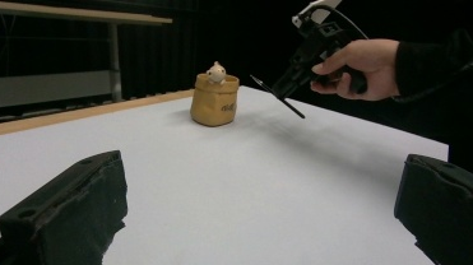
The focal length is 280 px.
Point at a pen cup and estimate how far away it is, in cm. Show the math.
Location: (213, 111)
Edge pixels: (193, 97), (236, 102)
Span in pixels = √((236 − 193)² + (102 − 97)²) = 43 px
Physical span ≈ 7.6 cm
Depth = focal length × physical span ÷ span in pixels = 280 × 7.6 ÷ 43 = 49.5 cm
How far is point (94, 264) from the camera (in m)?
0.073
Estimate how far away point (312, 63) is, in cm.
41.8
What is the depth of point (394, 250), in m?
0.261
